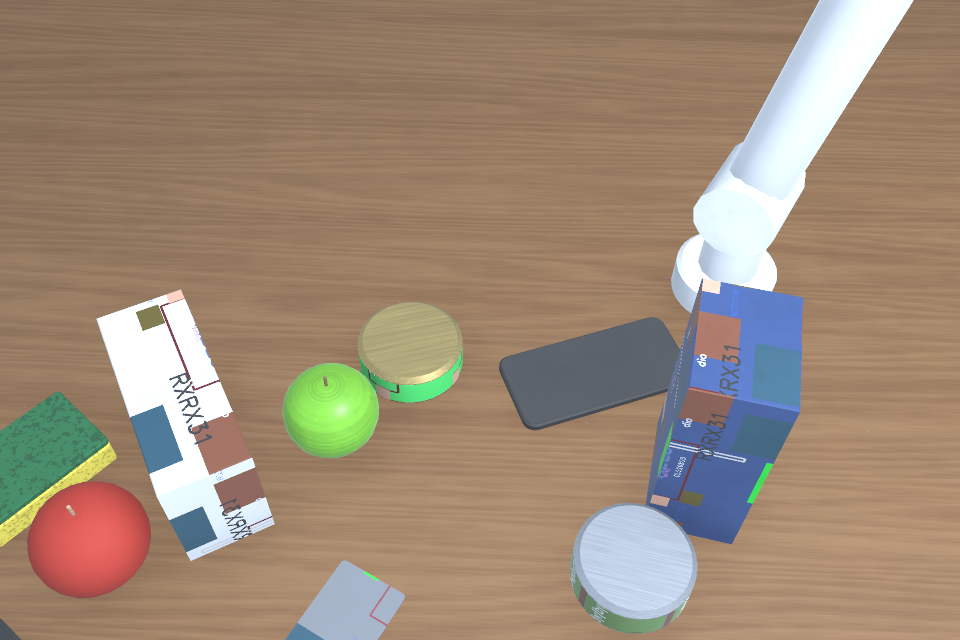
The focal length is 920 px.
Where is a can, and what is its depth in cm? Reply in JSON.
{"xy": [633, 568], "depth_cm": 62.5}
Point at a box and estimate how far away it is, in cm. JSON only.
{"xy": [727, 407], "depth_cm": 55.2}
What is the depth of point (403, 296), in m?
0.821
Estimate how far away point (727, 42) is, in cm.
107.4
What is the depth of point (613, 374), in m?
0.761
